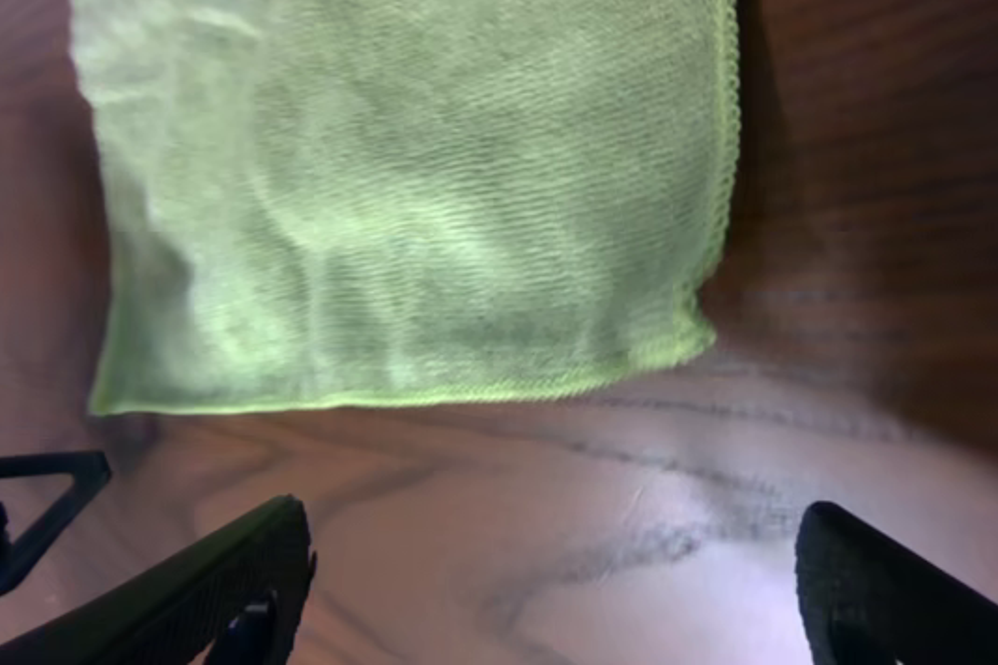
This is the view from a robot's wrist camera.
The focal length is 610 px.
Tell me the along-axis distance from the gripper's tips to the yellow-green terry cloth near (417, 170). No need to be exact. 4 in
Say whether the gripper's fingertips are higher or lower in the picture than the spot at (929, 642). higher
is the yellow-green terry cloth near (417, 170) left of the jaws yes
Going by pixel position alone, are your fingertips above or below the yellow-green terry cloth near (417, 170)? below
